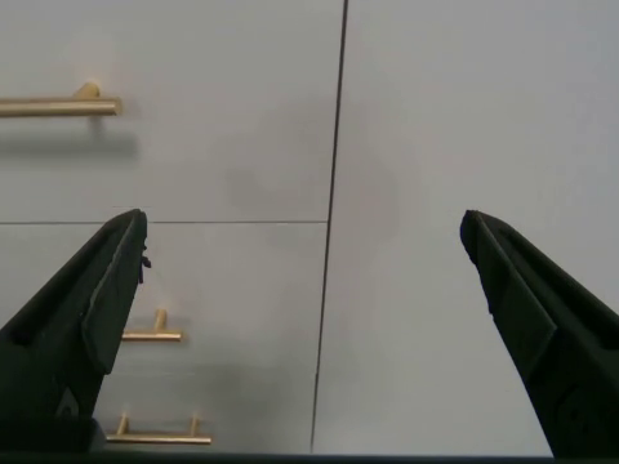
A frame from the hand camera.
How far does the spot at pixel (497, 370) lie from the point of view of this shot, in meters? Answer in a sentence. In this image, the depth of the spot at pixel (497, 370) is roughly 0.556 meters.
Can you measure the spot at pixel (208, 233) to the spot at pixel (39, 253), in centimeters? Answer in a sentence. The segment joining the spot at pixel (208, 233) and the spot at pixel (39, 253) has a length of 15.0 centimeters.
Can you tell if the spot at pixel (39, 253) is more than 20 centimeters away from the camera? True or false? True.
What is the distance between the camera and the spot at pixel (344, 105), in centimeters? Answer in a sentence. In this image, the depth of the spot at pixel (344, 105) is roughly 28.4 centimeters.
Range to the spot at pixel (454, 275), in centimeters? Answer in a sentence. The range from the camera to the spot at pixel (454, 275) is 41.7 centimeters.
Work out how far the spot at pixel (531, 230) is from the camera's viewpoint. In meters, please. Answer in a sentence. The distance between the lens and the spot at pixel (531, 230) is 0.383 meters.
